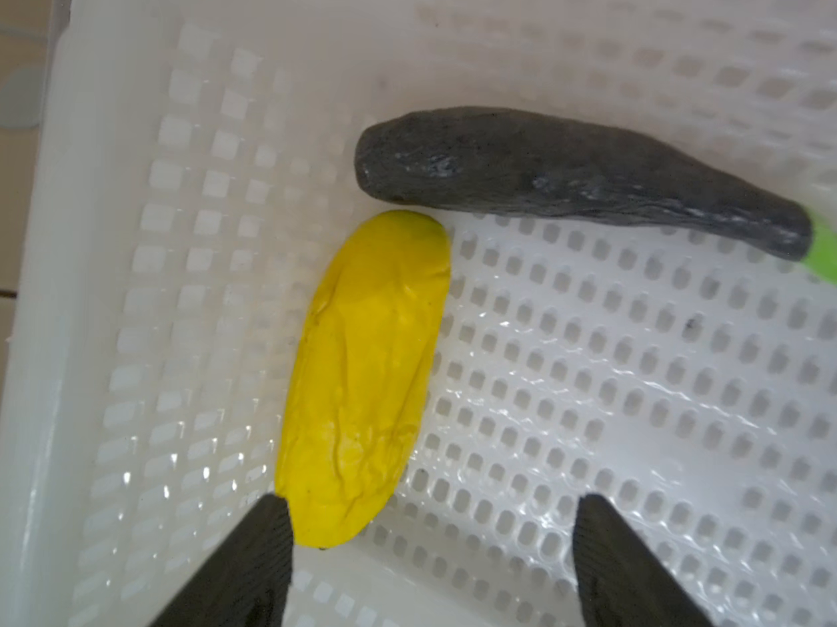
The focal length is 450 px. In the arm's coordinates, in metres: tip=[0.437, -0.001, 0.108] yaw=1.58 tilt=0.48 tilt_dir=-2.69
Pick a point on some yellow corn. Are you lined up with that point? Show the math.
Yellow corn: pixel (363, 380)
Going straight down, the gripper lands at: (477, 393)
Gap right in the picture ≈ -0.034 m
Gap up in the picture ≈ 0.014 m
Picture right, in the arm's axes = (cos(yaw), sin(yaw)) = (cos(1.58), sin(1.58)) = (-0.009, 1.000)
Picture up, in the arm's axes = (-sin(yaw), cos(yaw)) = (-1.000, -0.009)
Move = gap right * picture right + gap up * picture up = -0.034 * (-0.009, 1.000) + 0.014 * (-1.000, -0.009) = (-0.014, -0.034) m
Goal = tip + move = (0.437, -0.001) + (-0.014, -0.034) = (0.423, -0.035) m
Distance to move = sqrt((-0.014)^2 + (-0.034)^2) = 0.037 m
Lined up (within 0.02 m)? 0.037 >= 0.02, so no
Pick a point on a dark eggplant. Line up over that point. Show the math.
Dark eggplant: pixel (578, 180)
Going straight down, the gripper lands at: (477, 393)
Gap right in the picture ≈ 0.036 m
Gap up in the picture ≈ 0.075 m
Picture right, in the arm's axes = (cos(yaw), sin(yaw)) = (cos(1.58), sin(1.58)) = (-0.009, 1.000)
Picture up, in the arm's axes = (-sin(yaw), cos(yaw)) = (-1.000, -0.009)
Move = gap right * picture right + gap up * picture up = 0.036 * (-0.009, 1.000) + 0.075 * (-1.000, -0.009) = (-0.075, 0.035) m
Goal = tip + move = (0.437, -0.001) + (-0.075, 0.035) = (0.362, 0.034) m
Distance to move = sqrt((-0.075)^2 + 0.035^2) = 0.083 m
Lined up already (within 0.02 m)? 0.083 >= 0.02, so no
